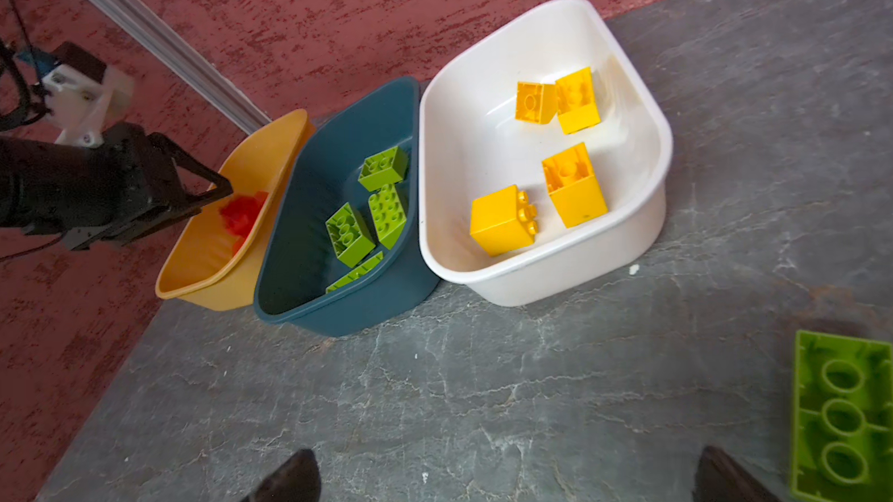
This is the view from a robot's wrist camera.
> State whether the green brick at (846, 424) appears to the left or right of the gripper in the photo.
right
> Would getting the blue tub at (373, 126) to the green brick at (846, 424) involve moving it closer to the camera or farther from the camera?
closer
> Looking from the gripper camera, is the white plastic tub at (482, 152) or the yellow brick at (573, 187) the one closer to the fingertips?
the yellow brick
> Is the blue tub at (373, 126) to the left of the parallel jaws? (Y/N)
Y
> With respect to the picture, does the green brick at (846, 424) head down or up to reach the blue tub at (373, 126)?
up
